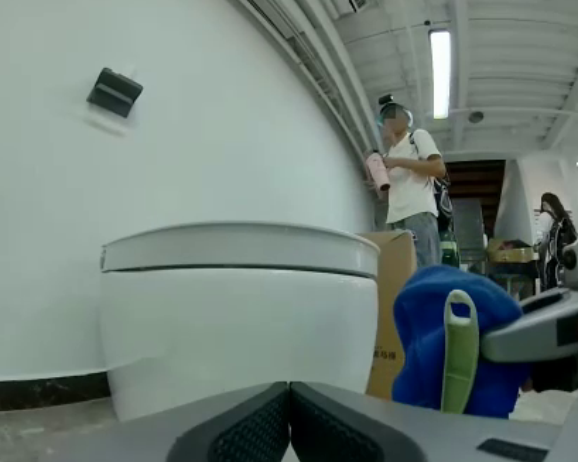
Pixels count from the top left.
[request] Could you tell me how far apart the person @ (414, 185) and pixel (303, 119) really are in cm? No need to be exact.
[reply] Roughly 125 centimetres.
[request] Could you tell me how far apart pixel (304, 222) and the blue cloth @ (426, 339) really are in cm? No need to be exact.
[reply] Roughly 160 centimetres.
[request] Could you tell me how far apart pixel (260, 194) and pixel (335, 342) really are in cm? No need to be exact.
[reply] Roughly 118 centimetres.
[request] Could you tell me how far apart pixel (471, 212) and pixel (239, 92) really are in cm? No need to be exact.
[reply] Roughly 353 centimetres.
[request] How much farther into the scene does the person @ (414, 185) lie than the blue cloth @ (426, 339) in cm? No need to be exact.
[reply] Roughly 99 centimetres.
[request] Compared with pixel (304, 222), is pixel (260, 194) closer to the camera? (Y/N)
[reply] Y.
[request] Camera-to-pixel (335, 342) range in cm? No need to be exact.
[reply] Roughly 19 centimetres.
